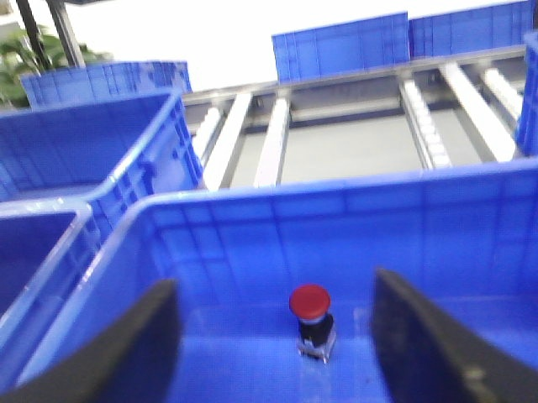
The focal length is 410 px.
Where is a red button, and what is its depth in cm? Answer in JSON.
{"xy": [311, 298], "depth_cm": 39.3}
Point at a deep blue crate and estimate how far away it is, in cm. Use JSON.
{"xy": [92, 83], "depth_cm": 151.8}
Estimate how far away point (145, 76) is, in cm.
161.7
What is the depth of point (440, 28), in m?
1.624
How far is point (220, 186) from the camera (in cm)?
73.5
